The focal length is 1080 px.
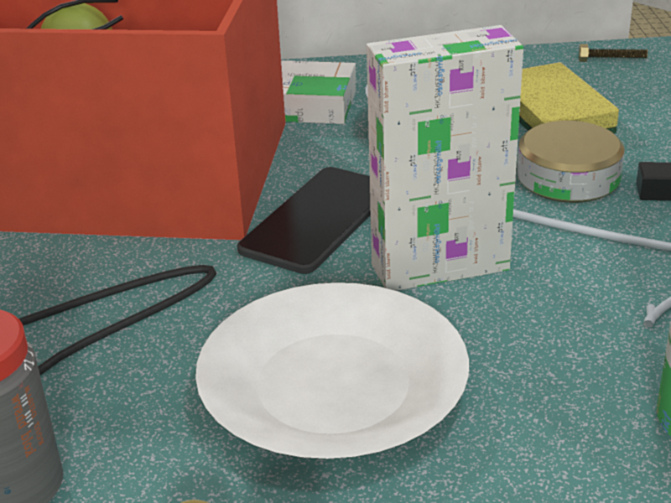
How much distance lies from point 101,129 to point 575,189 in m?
0.371

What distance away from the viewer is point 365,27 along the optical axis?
55.24 inches

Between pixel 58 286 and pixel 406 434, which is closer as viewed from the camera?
pixel 406 434

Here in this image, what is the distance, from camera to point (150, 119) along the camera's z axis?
0.796m

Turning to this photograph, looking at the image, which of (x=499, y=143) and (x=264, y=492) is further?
(x=499, y=143)

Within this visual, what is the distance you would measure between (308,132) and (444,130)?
0.293 m

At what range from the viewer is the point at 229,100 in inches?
30.66

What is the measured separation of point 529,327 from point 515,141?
0.418 feet

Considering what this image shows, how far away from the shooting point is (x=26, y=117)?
808 mm

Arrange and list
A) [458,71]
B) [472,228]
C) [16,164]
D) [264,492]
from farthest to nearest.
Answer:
[16,164] > [472,228] > [458,71] > [264,492]

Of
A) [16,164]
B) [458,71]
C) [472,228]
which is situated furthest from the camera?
[16,164]

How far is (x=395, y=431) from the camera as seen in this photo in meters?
0.639

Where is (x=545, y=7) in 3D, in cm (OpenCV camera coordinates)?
(27.2, -31.6, 140.4)

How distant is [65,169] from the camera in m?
0.829

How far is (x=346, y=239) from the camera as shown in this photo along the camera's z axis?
841 millimetres

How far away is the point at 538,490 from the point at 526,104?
44.9cm

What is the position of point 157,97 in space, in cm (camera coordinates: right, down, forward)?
(-12.9, -11.2, 78.5)

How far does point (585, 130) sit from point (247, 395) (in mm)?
394

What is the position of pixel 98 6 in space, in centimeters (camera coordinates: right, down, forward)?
(-21.0, -21.8, 96.0)

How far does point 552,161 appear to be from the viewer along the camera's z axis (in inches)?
33.84

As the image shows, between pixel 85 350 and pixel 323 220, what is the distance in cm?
21.6

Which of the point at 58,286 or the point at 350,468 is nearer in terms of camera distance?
the point at 350,468

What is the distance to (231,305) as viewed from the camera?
30.46 inches
